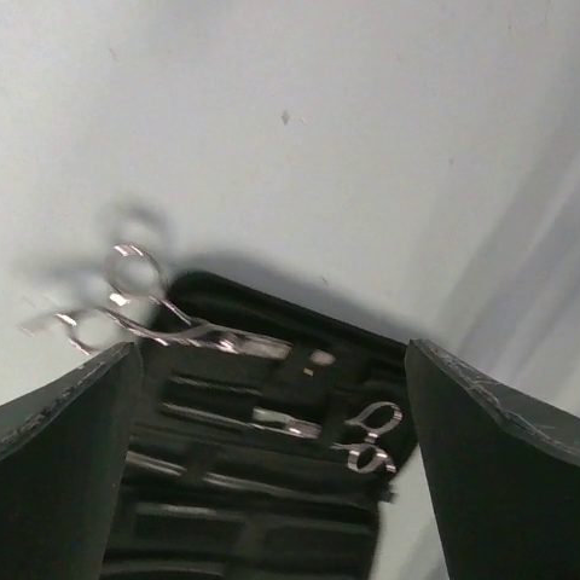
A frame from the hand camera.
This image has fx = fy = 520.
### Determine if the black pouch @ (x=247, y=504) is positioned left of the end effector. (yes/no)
yes

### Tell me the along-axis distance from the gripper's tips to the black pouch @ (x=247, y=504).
2.2 centimetres

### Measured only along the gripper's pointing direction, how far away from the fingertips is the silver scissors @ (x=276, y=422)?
5.6 centimetres

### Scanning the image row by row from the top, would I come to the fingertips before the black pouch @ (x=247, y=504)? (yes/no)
yes

